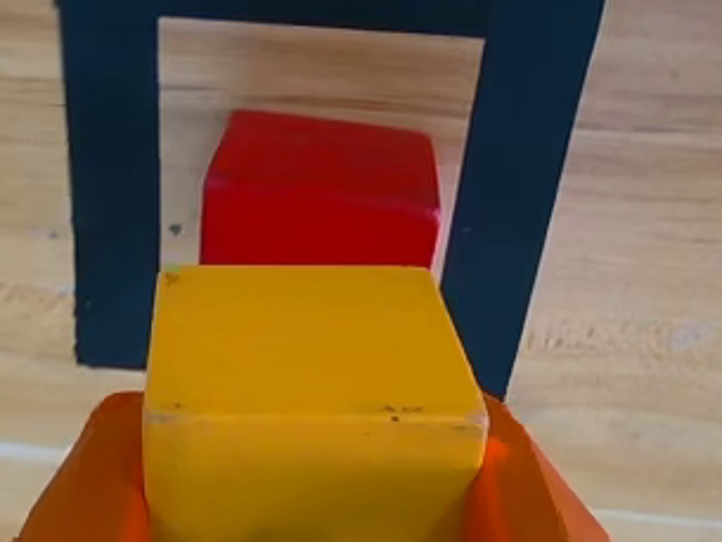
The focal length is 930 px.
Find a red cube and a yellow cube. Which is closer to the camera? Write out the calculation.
Red cube: pixel (299, 192), depth ≈ 15.1 cm
Yellow cube: pixel (316, 417), depth ≈ 11.0 cm
Depths: 11.0 < 15.1
Closer: yellow cube
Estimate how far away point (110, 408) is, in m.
0.136
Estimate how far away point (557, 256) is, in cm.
19.6
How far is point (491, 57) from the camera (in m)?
0.175
